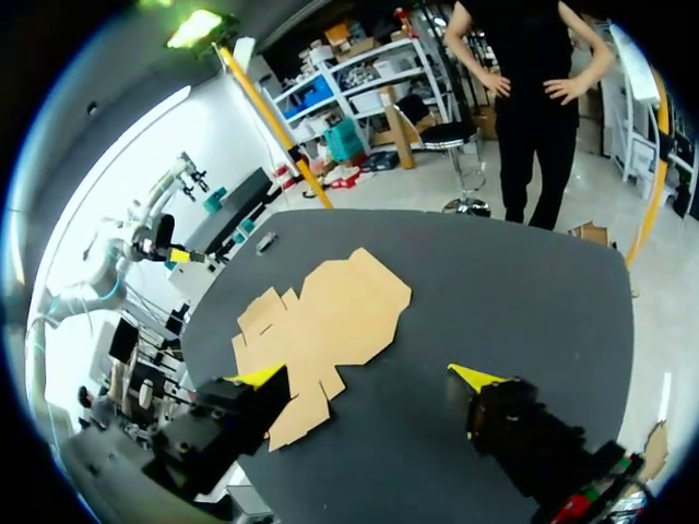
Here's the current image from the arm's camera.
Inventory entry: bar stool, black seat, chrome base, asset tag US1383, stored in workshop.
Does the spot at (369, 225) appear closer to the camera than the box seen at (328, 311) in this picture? No.
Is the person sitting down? No, they're standing.
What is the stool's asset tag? The stool's asset tag is US1383.
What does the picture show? A fisheye view of a workshop where two robot grippers with yellow tips reach over a dark grey table holding a flattened piece of cardboard, while a person in black stands beyond it.
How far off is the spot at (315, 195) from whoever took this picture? 2.742 metres.
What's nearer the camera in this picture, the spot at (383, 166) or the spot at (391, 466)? The spot at (391, 466).
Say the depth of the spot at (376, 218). 0.570 metres.
